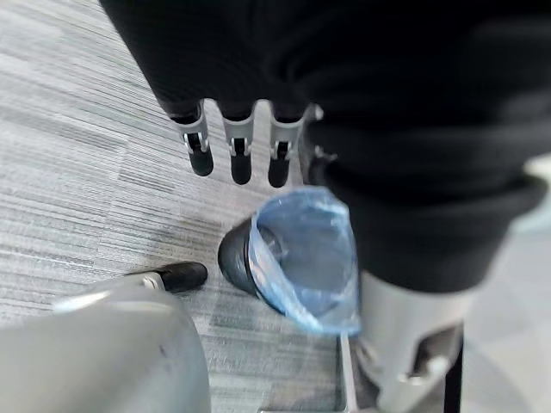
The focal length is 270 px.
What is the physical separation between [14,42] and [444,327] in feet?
2.655

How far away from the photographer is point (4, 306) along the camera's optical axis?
46.5 cm

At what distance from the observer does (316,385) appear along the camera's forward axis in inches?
26.60

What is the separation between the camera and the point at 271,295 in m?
0.389

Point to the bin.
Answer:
(297,258)

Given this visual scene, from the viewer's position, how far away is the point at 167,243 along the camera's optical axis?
1.899 ft

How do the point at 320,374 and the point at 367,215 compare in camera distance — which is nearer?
the point at 367,215

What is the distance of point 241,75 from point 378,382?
0.388 feet

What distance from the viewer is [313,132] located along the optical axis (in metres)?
0.066

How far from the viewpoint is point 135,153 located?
0.574 meters

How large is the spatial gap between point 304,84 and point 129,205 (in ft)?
1.939

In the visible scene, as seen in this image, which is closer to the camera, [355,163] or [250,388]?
[355,163]

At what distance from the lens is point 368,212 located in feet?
0.203

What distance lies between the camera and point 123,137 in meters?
0.569

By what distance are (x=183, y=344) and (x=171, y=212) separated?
44.2cm

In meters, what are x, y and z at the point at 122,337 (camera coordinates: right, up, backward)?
(-0.092, -0.067, -0.158)

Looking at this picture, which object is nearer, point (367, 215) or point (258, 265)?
point (367, 215)

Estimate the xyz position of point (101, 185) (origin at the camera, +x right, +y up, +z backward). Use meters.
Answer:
(-0.361, 0.074, -0.543)
